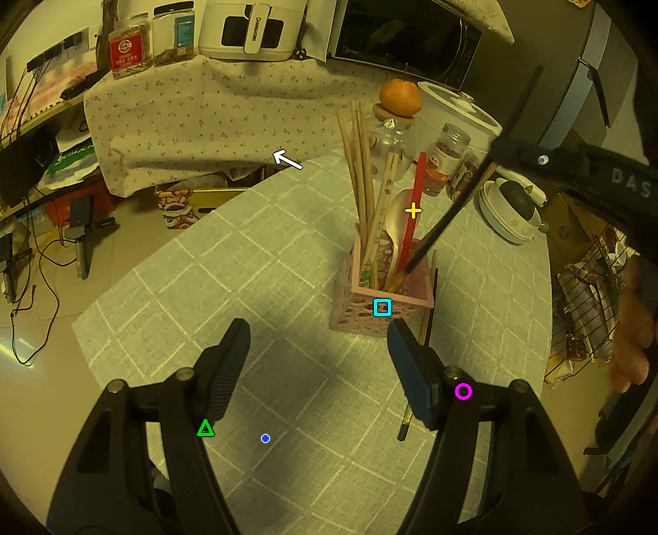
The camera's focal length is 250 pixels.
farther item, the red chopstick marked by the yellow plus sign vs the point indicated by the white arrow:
the point indicated by the white arrow
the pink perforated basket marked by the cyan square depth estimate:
21.5 cm
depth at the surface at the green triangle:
6.2 cm
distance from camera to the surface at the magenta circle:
6.5 cm
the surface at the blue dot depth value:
19.5 cm
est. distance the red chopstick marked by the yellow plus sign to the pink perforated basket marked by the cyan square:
8.9 cm
